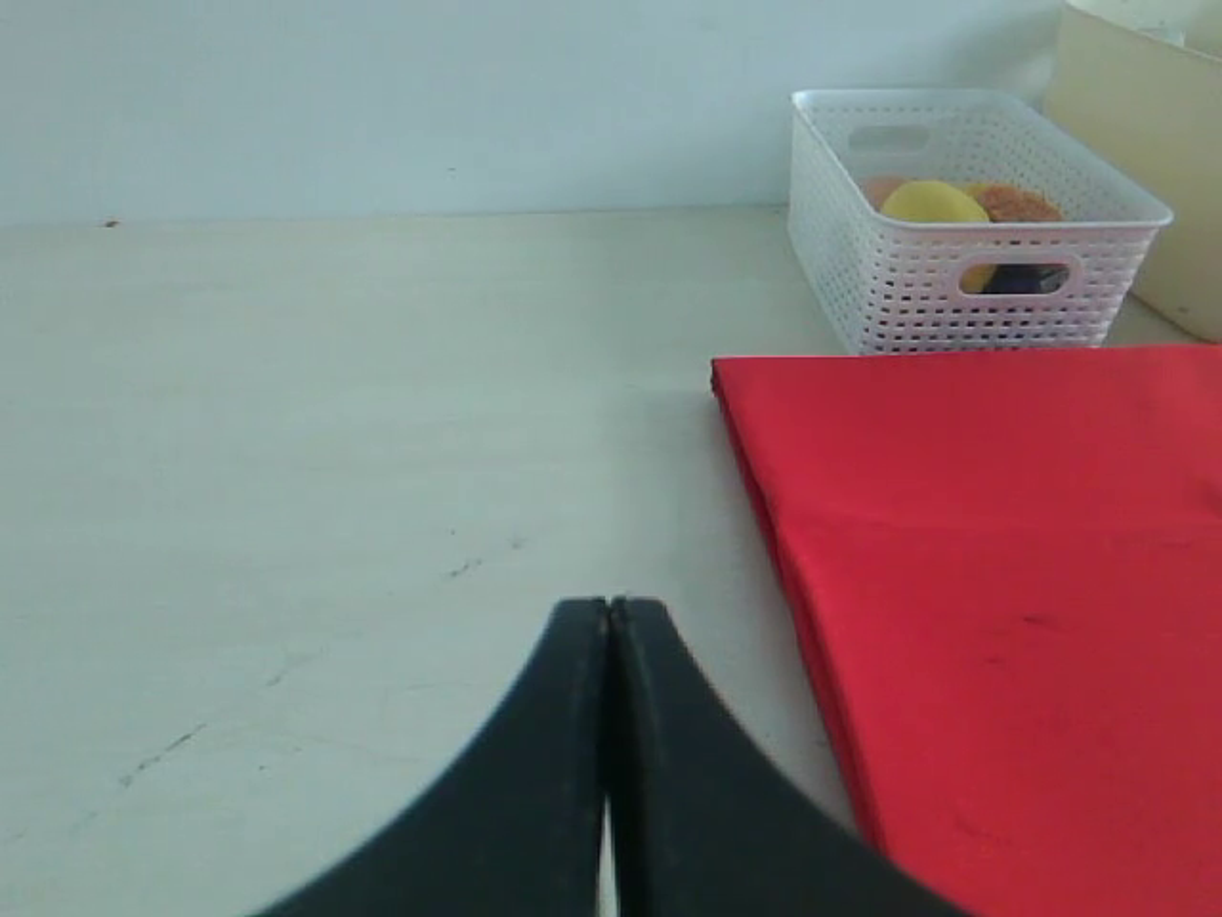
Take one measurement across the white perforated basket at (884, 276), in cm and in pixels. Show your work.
Real span ≈ 22.5 cm
Edge pixels: (789, 221), (1167, 221)
Span in the image = 1167 − 789 = 378 px
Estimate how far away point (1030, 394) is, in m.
0.443
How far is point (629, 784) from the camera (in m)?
0.089
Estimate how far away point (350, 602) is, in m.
0.364
